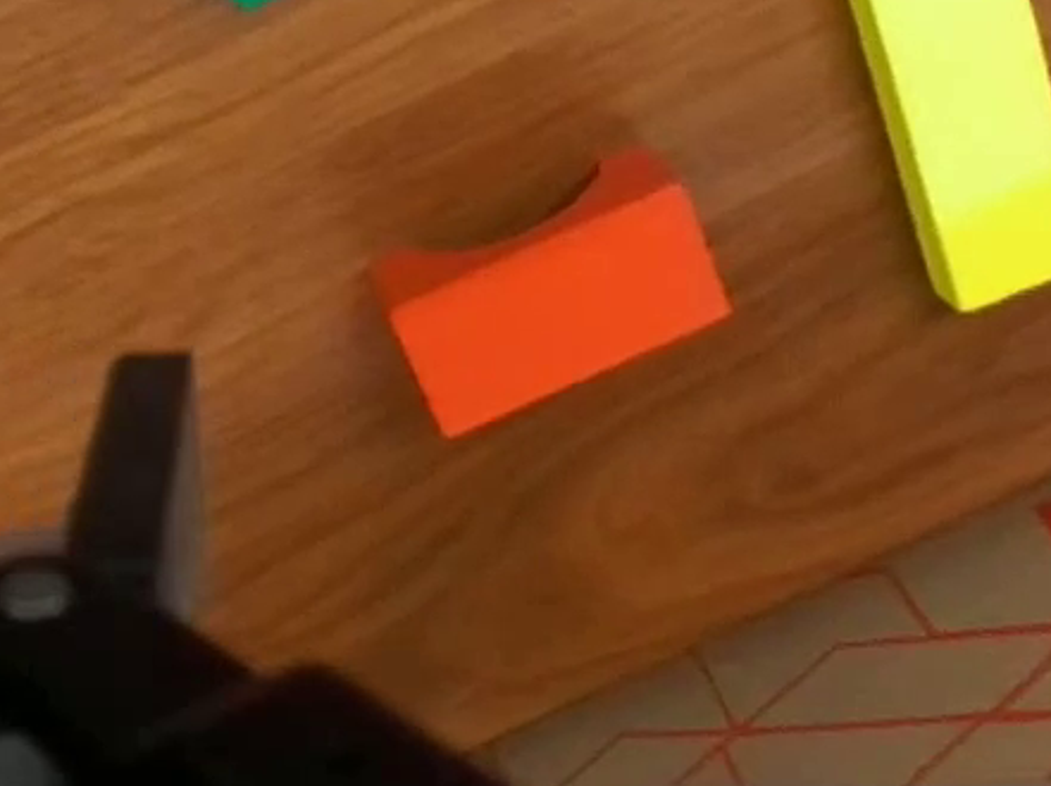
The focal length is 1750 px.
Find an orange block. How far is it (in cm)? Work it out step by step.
Location: (525, 315)
Edges: (406, 352), (698, 224)
Size in the image = √((698 − 406)² + (352 − 224)²) = 319 px
Real size ≈ 6.0 cm
Depth = focal length × real size ÷ size in the image = 1750 × 6.0 ÷ 319 = 32.9 cm
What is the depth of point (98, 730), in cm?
9.8
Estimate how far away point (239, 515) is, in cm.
36.9
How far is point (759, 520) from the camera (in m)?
0.382
